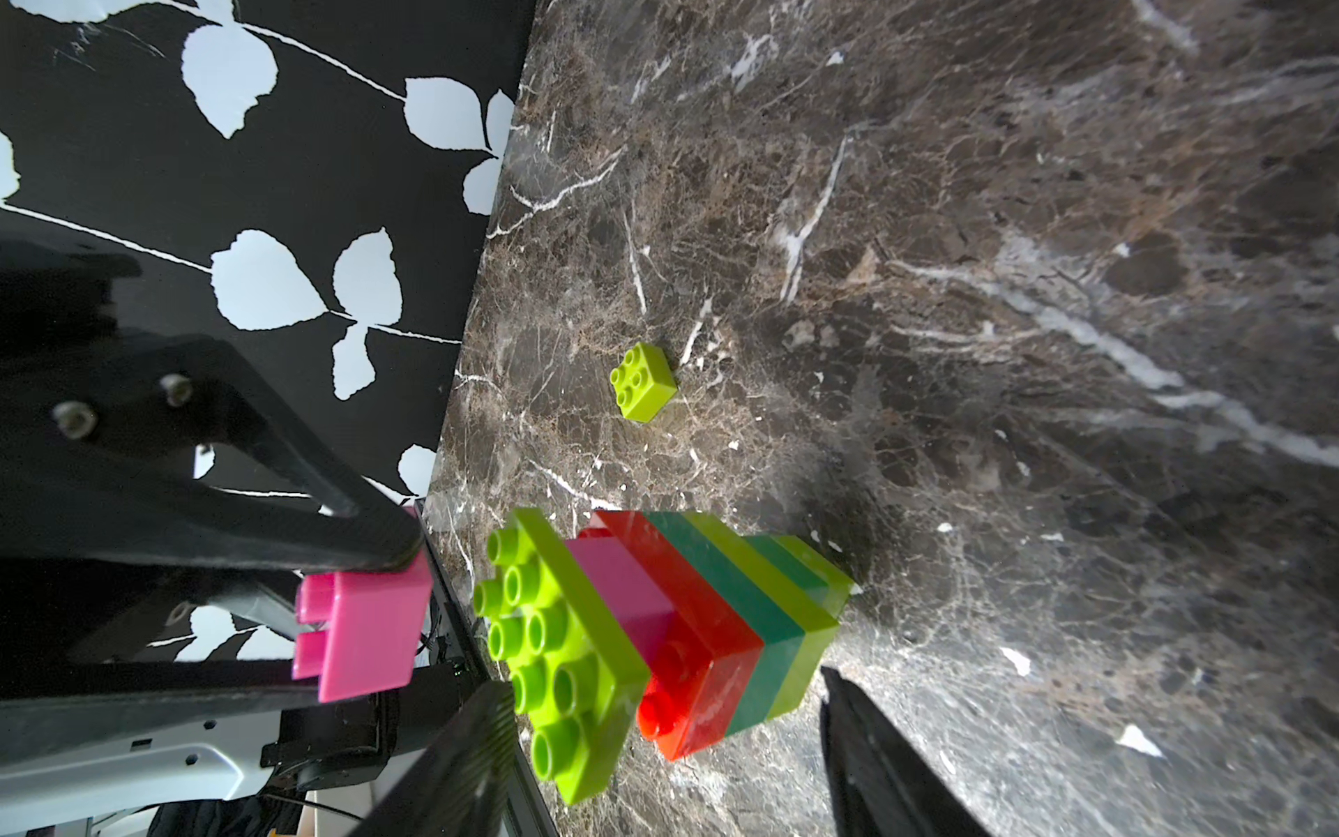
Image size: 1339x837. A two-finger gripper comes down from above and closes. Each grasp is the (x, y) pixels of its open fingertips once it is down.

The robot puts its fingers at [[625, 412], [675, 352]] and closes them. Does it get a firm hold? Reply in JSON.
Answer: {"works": true}

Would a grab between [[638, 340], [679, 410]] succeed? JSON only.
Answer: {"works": true}

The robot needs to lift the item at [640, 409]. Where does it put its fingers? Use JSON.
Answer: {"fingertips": [[621, 419], [683, 352]]}

